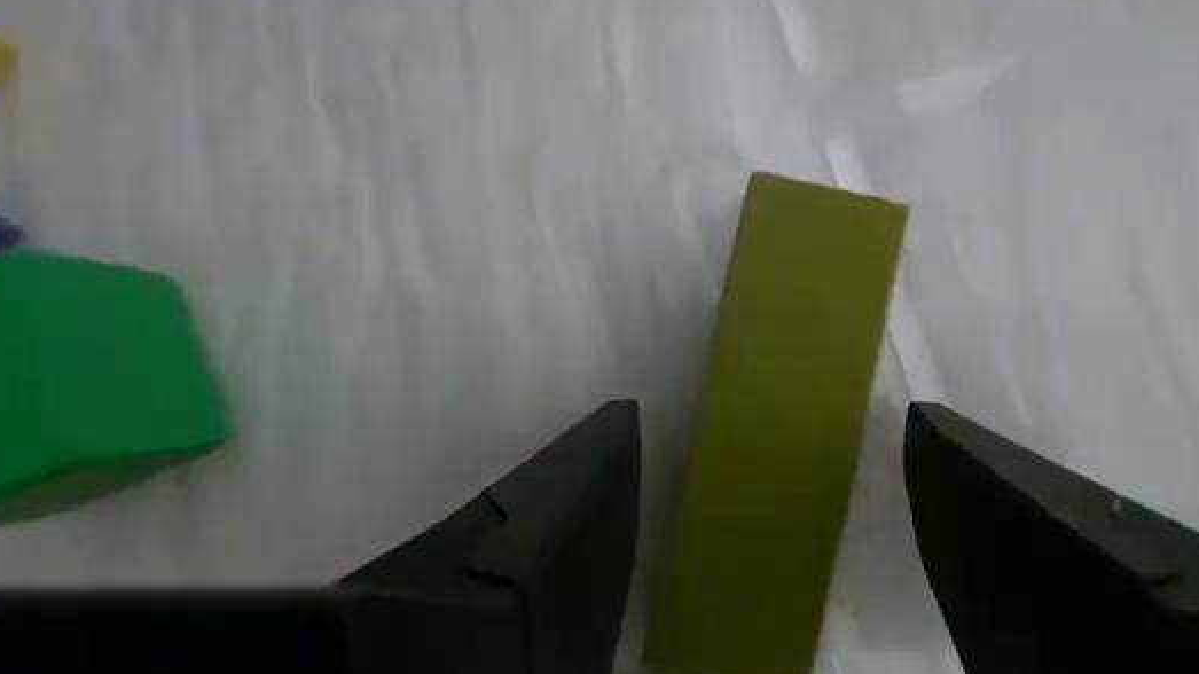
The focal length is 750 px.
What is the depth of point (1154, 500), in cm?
12.1
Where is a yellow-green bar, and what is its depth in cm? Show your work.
Pixel: (782, 436)
Edges: (695, 418), (861, 455)
Span in the image = sqrt((861 - 695)^2 + (455 - 418)^2) = 170 px
Actual span ≈ 2.4 cm
Distance = focal length * actual span / span in the image = 750 * 2.4 / 170 = 10.6 cm
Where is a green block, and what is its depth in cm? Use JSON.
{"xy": [83, 390], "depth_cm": 10.0}
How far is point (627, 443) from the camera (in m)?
0.089
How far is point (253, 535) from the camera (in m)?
0.123
